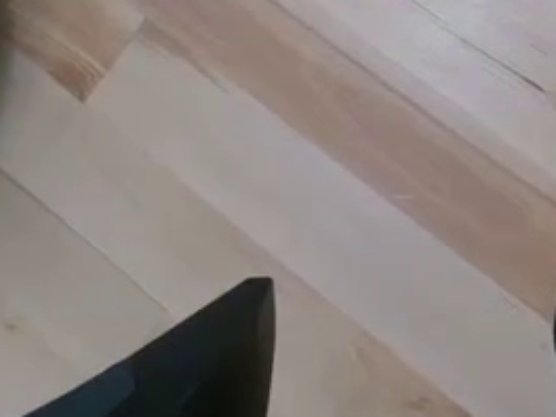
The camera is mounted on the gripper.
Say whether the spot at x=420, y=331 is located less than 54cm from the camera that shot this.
Yes.
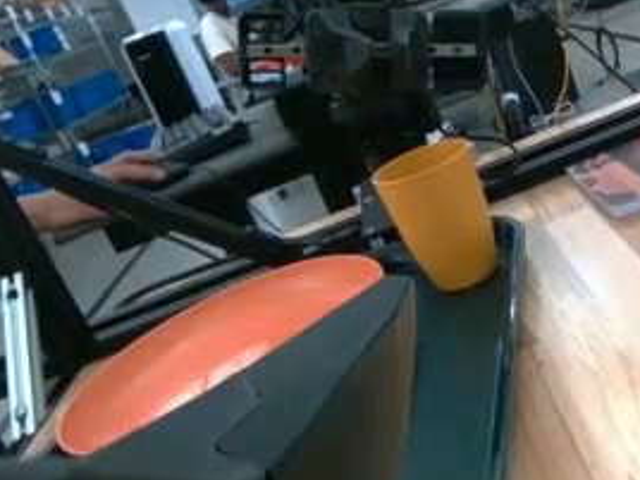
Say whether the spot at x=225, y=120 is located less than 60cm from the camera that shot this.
No.
